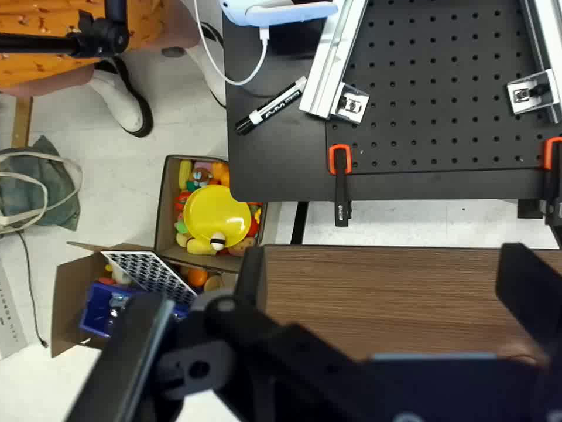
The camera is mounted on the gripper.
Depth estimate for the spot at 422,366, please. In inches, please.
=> 3.6in
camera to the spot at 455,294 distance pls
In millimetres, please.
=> 606mm
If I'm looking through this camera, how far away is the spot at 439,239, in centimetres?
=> 132.0cm
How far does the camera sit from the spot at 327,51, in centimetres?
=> 59.0cm
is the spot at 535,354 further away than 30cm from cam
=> yes
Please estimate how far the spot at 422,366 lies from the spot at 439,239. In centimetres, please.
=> 131.5cm
